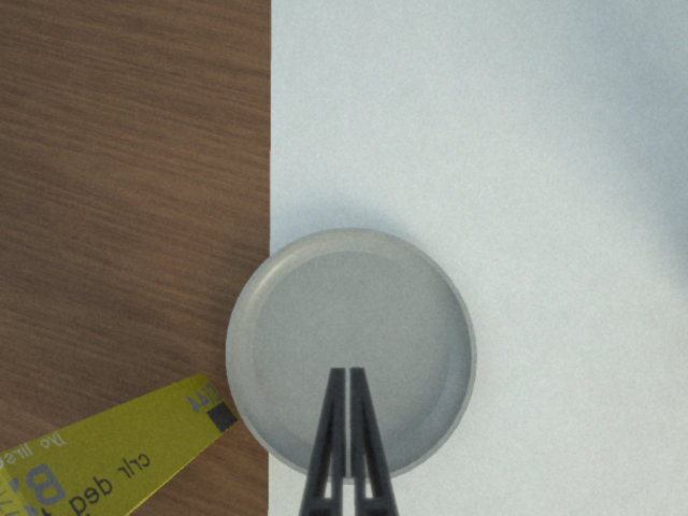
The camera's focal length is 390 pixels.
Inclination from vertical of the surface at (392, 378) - 90°
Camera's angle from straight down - 8°
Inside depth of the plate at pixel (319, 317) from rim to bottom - 1.1 cm
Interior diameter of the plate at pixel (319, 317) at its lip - 14.1 cm
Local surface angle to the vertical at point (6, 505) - 90°
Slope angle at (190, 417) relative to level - 90°
